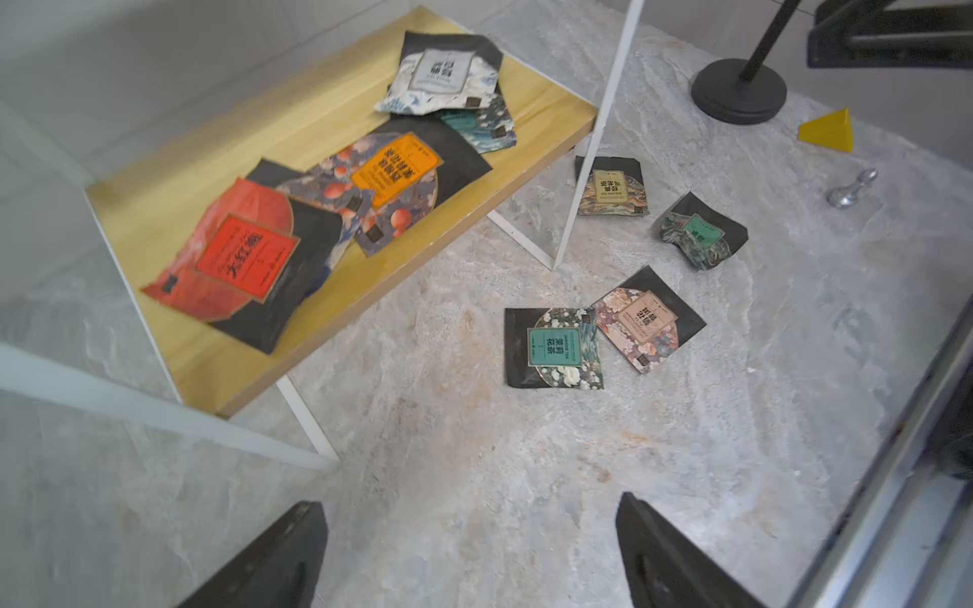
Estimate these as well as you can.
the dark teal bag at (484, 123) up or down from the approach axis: Up
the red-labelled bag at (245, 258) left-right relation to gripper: Left
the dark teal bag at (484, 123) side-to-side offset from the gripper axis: Right: 0.007 m
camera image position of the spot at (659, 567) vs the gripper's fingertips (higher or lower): Lower
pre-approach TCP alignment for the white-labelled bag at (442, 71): Left: 0.021 m, up: 0.123 m
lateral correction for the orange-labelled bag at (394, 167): Left
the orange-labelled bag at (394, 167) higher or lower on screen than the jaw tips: Higher
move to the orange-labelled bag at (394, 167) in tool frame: Left: 0.047 m, up: 0.072 m, forward: 0.152 m
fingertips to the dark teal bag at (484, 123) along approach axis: 0.178 m
